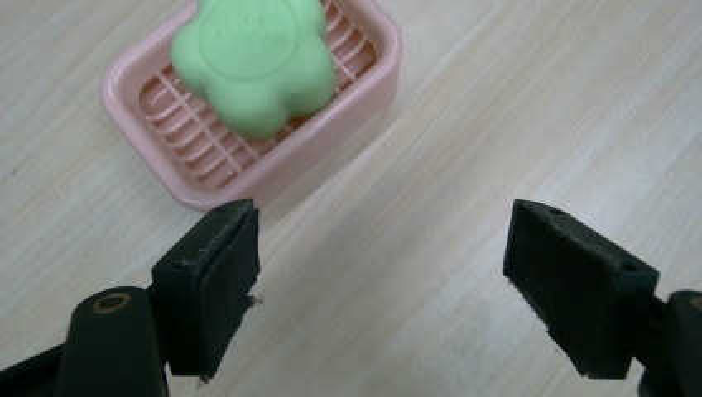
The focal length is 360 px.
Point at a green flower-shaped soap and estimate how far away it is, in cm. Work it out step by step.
Location: (249, 52)
Opposite edges: (176, 69), (333, 69)
Apparent size = 333 - 176 = 157 px
Actual size ≈ 6.1 cm
Distance = focal length * actual size / apparent size = 360 * 6.1 / 157 = 14.0 cm
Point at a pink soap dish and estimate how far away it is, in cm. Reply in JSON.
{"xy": [212, 167], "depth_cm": 16.5}
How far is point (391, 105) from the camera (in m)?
0.186
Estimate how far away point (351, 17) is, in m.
0.171
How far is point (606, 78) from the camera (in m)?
0.189
